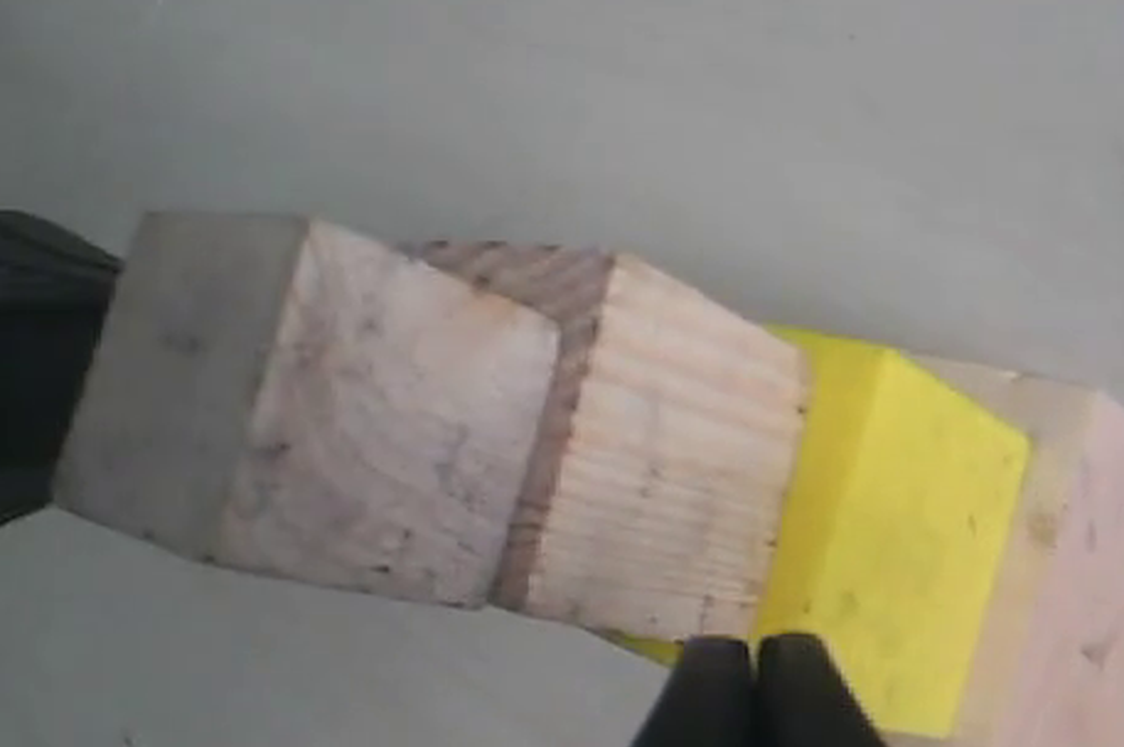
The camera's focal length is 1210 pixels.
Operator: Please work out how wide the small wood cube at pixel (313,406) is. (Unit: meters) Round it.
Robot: roughly 0.04 m
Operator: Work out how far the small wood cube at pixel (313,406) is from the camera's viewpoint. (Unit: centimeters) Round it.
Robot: Estimated at 13 cm.
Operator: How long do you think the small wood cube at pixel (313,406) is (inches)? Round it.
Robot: Somewhere around 2 in.
